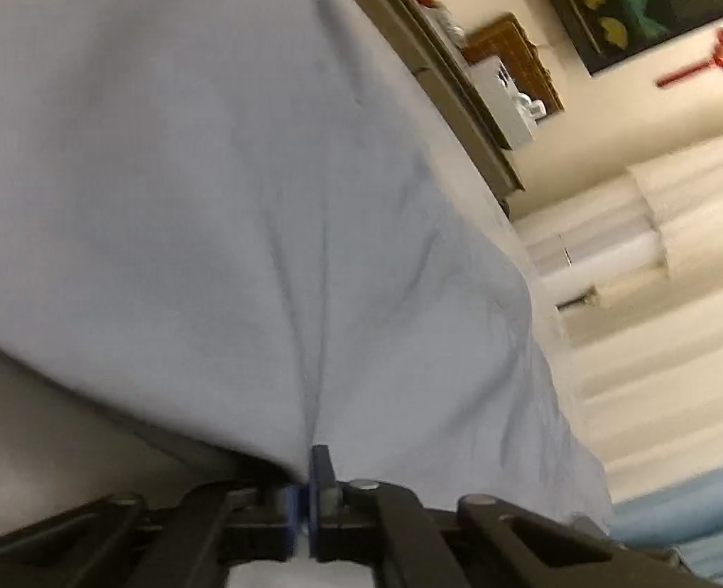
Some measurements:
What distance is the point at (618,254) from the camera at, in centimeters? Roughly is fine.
about 199 cm
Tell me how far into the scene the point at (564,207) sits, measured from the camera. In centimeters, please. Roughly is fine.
about 209 cm
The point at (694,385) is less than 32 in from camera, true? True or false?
false
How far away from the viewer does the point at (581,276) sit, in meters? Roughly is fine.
about 2.11 m
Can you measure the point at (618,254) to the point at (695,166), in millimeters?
about 507 mm
